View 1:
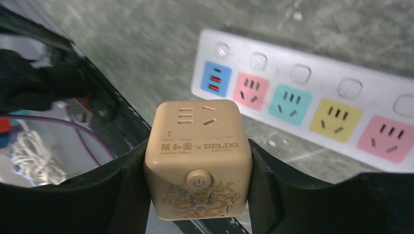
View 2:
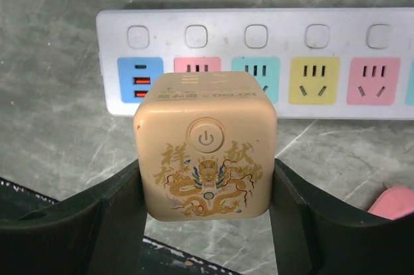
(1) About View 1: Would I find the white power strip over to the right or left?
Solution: right
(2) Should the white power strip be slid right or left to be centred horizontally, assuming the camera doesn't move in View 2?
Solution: left
